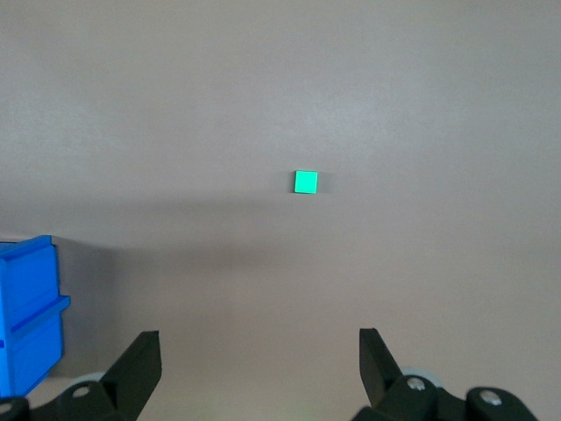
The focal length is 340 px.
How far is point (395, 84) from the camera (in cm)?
56.3
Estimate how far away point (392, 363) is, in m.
0.119
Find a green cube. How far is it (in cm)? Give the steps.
Pixel: (307, 179)
Opposite edges: (305, 193), (307, 171)
Size in the image = √((307 - 305)² + (193 - 171)²) = 22 px
Actual size ≈ 3.6 cm
Depth = focal length × actual size / size in the image = 340 × 3.6 / 22 = 55.6 cm
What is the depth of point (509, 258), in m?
0.611
